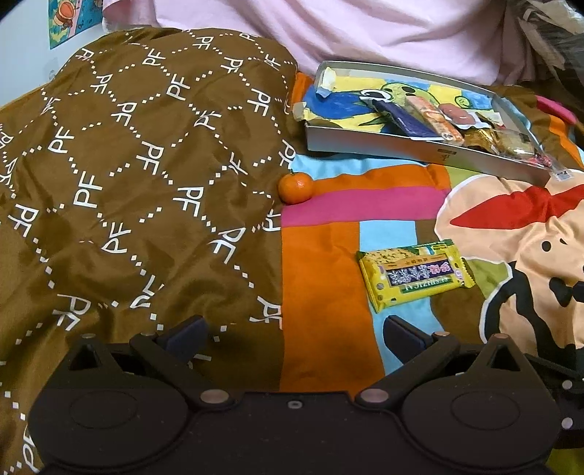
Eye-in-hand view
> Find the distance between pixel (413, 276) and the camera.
Seen from the camera, pixel (413, 276) lies at a depth of 221 mm.
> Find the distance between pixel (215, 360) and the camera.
Seen from the camera, pixel (215, 360) lies at a depth of 164 mm.
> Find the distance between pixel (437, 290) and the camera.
Seen from the camera, pixel (437, 290) lies at a depth of 217 mm.
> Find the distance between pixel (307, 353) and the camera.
Seen from the camera, pixel (307, 353) lies at a depth of 176 mm.
